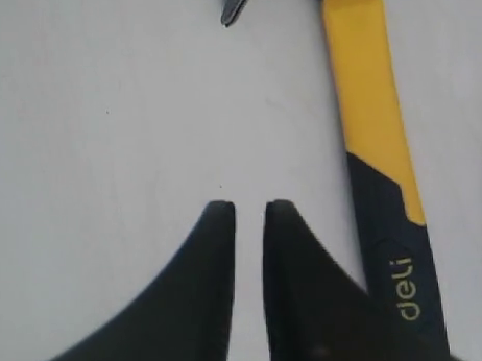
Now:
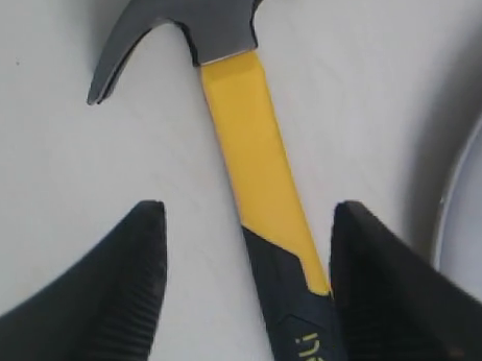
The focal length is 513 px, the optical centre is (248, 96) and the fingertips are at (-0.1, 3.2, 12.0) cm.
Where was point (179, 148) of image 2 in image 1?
[292, 75]
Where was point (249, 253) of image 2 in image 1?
[351, 176]
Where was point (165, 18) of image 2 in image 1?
out of view
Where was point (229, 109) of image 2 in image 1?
[345, 38]
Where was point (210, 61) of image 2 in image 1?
out of view
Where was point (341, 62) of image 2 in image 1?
[459, 4]
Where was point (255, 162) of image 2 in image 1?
[365, 89]
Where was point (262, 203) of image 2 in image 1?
[368, 132]
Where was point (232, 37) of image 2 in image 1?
out of view
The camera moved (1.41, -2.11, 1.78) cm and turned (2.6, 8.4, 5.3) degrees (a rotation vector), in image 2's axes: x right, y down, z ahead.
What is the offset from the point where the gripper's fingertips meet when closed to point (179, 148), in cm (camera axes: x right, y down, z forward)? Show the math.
In image 1: (292, 75)
Lens distortion: small
Corrected for the turn = (292, 75) rotated by (-2.6, -8.4, -5.3) degrees = (216, 98)
Parallax in y = 98 - 148 = -50 px
Pixels from centre = 98 - 96 = 2 px
Depth = (focal length · move down - pixels from centre · move ahead) / parallax = (513 · (-2.11) - 2 · 1.78) / (-50) = (-1082.43 - 3.56) / (-50) = -1085.99 / (-50) = 21.7 cm
Right of the camera = (x - centre x) · depth / focal length = (179 - 248) · 21.7 / 513 = -2.9 cm
Down from the camera = (y - centre y) · depth / focal length = (148 - 96) · 21.7 / 513 = 2.2 cm
Offset = (right, down, depth) - fingertips = (-2.9, 2.2, 21.7) - (-0.1, 3.2, 12.0) = (-2.8, -1.0, 9.7) cm
Between the fingers? no
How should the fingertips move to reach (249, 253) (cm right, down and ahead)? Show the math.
In image 1: (351, 176)
Lens distortion: small
Corrected for the turn = (351, 176) rotated by (-2.6, -8.4, -5.3) degrees = (283, 192)
Parallax in y = 192 - 253 = -61 px
Pixels from centre = 192 - 96 = 96 px
Depth = (focal length · move down - pixels from centre · move ahead) / parallax = (513 · (-2.11) - 96 · 1.78) / (-61) = (-1082.43 - 170.88) / (-61) = -1253.31 / (-61) = 20.5 cm
Right of the camera = (x - centre x) · depth / focal length = (249 - 248) · 20.5 / 513 = 0.0 cm
Down from the camera = (y - centre y) · depth / focal length = (253 - 96) · 20.5 / 513 = 6.3 cm
Offset = (right, down, depth) - fingertips = (0.0, 6.3, 20.5) - (-0.1, 3.2, 12.0) = (0.1, 3.1, 8.5) cm
Between the fingers? no
